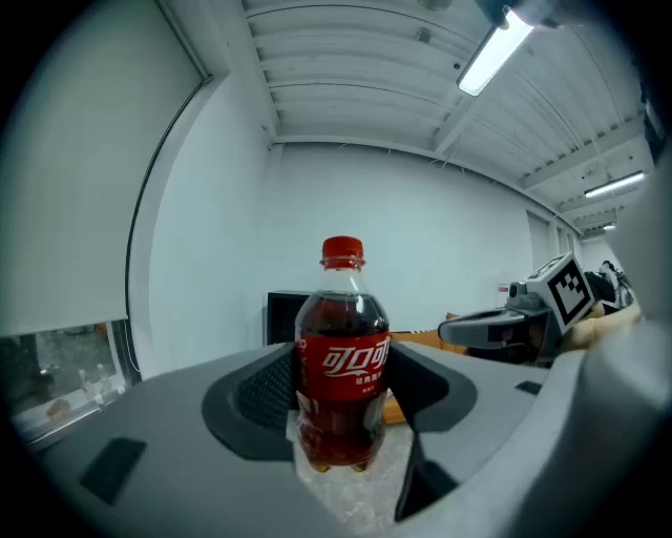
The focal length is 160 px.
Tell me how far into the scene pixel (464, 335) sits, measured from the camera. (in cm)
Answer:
14.9cm
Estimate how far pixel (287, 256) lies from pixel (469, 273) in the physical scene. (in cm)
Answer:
212.1cm
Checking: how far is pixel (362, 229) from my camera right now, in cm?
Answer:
159.2cm
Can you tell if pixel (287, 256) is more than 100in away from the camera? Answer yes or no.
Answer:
no
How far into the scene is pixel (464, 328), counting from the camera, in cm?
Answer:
15.1cm
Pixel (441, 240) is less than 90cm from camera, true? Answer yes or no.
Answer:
no
